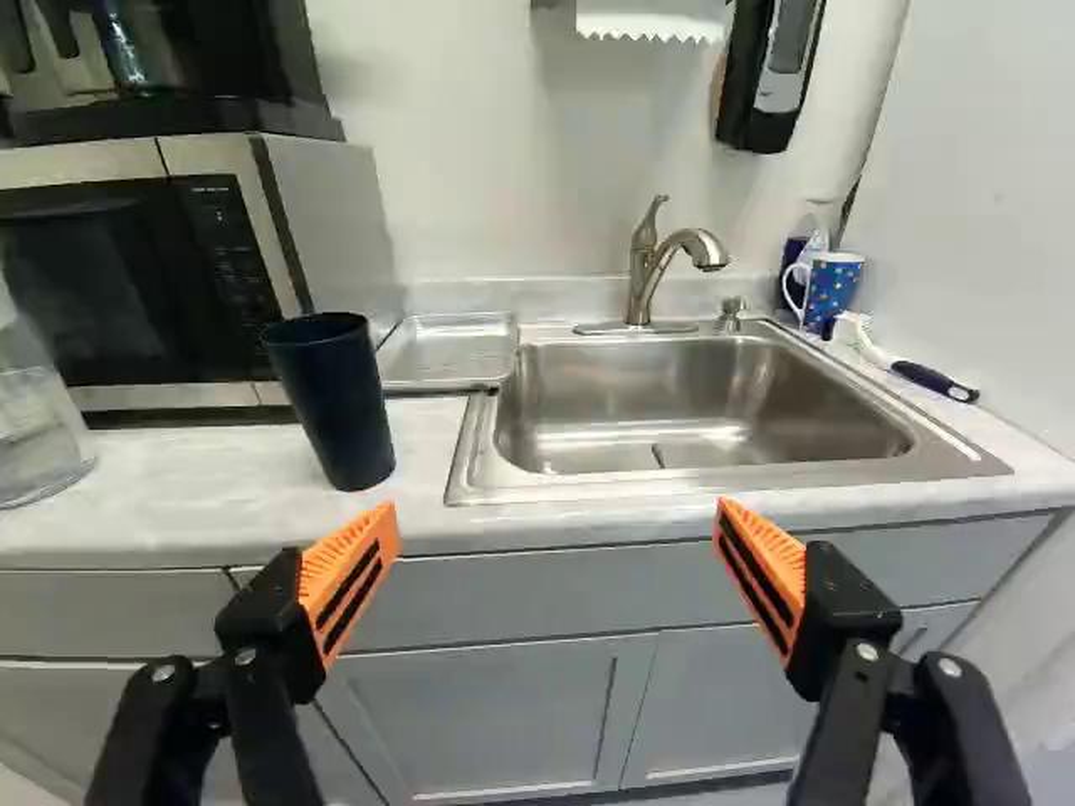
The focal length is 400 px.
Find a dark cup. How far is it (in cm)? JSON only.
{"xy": [328, 400], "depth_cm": 36.2}
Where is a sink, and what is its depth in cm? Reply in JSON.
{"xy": [707, 405], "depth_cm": 85.5}
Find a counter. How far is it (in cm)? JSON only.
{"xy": [152, 494], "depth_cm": 41.4}
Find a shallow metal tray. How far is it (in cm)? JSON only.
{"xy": [450, 348], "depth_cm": 74.7}
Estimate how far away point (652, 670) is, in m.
0.550
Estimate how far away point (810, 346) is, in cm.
74.4
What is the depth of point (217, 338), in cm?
46.0
